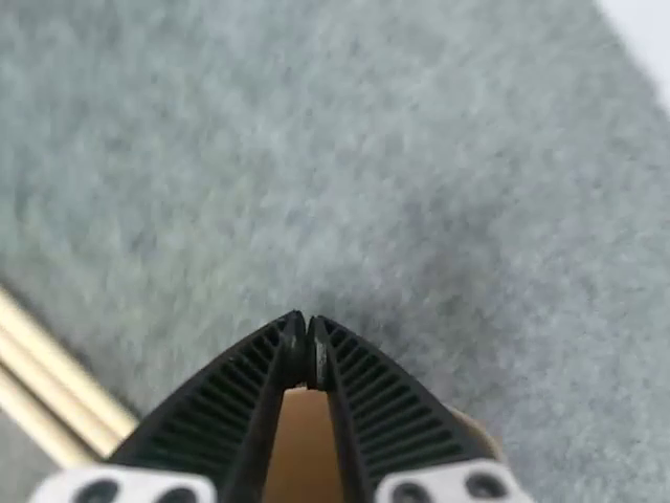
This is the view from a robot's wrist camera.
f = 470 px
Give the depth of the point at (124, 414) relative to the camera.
About 5.7 inches.

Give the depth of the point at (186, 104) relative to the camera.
About 6.5 inches.

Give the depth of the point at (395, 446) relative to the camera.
About 3.3 inches.

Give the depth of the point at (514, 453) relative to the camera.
About 7.3 inches.

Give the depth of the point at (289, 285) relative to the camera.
About 6.5 inches.

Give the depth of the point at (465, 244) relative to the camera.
About 7.5 inches.

